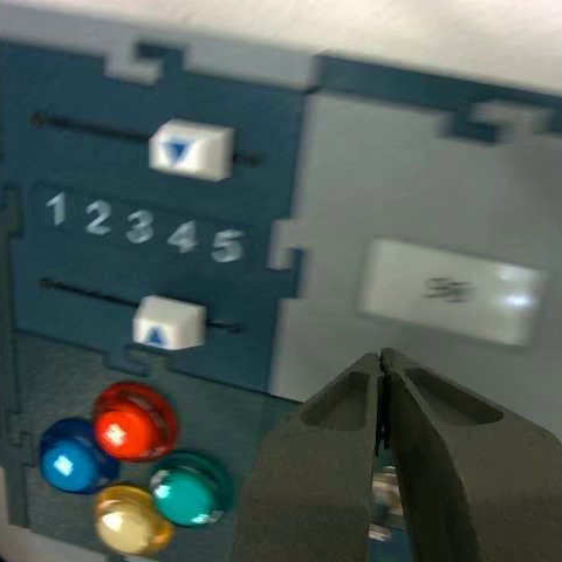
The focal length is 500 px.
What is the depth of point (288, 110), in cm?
14.1
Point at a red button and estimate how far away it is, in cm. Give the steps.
Position in the image: (136, 426)
Edge pixels: (94, 422), (176, 422)
Size in pixels = 176 - 94 = 82 px
Actual size ≈ 2.9 cm
Depth = focal length · actual size / size in pixels = 500 · 2.9 / 82 = 17.7 cm
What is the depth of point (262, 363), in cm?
16.9
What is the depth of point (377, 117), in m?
0.138
